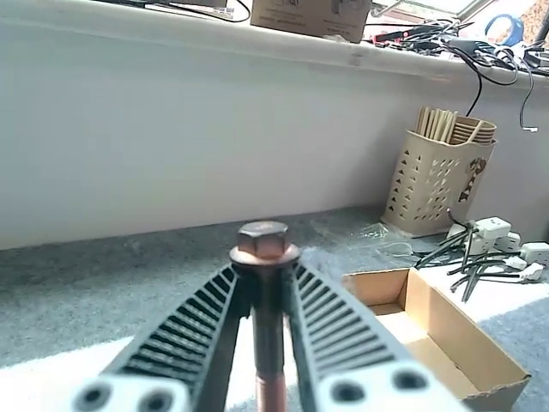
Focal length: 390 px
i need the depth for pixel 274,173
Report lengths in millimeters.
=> Depth: 574 mm.
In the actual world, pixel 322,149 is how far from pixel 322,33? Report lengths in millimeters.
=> Approximately 166 mm.
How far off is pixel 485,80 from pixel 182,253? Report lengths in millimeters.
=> 605 mm or so.
